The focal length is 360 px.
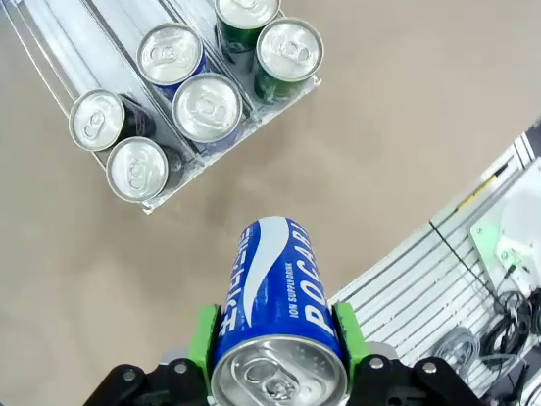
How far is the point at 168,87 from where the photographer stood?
0.258m

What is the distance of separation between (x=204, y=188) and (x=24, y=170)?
24.2 cm

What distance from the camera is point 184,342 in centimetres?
41.8

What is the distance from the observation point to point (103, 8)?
356 mm

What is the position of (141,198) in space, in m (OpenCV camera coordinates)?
(-0.104, -0.004, 0.272)

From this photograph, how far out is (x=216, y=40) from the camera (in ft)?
1.227

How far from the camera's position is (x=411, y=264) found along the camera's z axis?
584 mm

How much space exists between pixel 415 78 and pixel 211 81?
0.948 feet

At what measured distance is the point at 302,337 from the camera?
110 millimetres

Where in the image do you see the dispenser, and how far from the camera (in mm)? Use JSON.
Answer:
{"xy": [82, 24], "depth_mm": 356}

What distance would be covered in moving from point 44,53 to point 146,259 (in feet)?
0.973

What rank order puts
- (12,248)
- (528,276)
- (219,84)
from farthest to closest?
(528,276), (12,248), (219,84)

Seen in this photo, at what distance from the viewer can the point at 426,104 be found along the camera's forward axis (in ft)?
1.365

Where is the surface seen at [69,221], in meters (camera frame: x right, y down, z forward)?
(-0.248, 0.021, 0.387)

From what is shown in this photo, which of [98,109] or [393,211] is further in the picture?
[393,211]

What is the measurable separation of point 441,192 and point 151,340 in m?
0.426

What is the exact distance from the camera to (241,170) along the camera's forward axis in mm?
402

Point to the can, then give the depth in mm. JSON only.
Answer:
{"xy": [272, 298], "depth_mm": 131}

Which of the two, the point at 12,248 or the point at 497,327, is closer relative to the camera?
the point at 12,248
